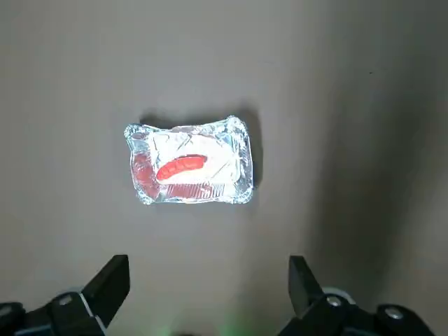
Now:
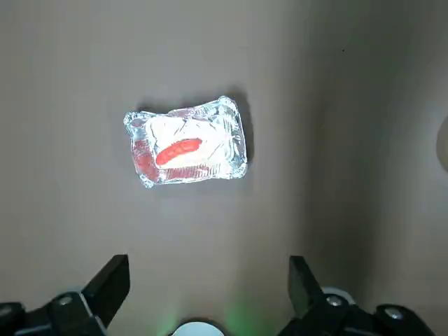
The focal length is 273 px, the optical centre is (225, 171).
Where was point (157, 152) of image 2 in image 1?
[159, 167]
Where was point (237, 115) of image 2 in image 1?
[246, 137]
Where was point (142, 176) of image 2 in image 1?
[140, 192]
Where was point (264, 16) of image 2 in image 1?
[284, 27]
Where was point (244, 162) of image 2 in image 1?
[250, 187]
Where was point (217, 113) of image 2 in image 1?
[225, 130]
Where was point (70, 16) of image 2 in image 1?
[73, 16]
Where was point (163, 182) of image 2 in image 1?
[162, 200]
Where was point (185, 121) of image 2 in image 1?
[190, 136]
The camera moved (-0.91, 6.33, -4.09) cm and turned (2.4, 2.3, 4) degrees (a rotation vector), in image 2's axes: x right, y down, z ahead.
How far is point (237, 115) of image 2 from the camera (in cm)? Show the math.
In image 1: (246, 137)
Lens distortion: small
Corrected for the turn = (246, 137) rotated by (-2.4, -2.3, -4) degrees = (233, 148)
Disparity in y = 148 - 115 = 33 px
Pixels from centre = 148 - 171 = -23 px
Depth = (focal length · move down - pixels from centre · move ahead) / disparity = (273 · 6.33 - (-23) · (-4.09)) / 33 = (1728.09 - 94.07) / 33 = 1634.02 / 33 = 49.5 cm
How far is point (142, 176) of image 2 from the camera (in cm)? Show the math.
In image 1: (140, 192)
Lens distortion: small
Corrected for the turn = (140, 192) rotated by (-2.4, -2.3, -4) degrees = (130, 210)
Disparity in y = 210 - 176 = 34 px
Pixels from centre = 210 - 171 = 39 px
Depth = (focal length · move down - pixels from centre · move ahead) / disparity = (273 · 6.33 - 39 · (-4.09)) / 34 = (1728.09 - (-159.51)) / 34 = 1887.6 / 34 = 55.5 cm
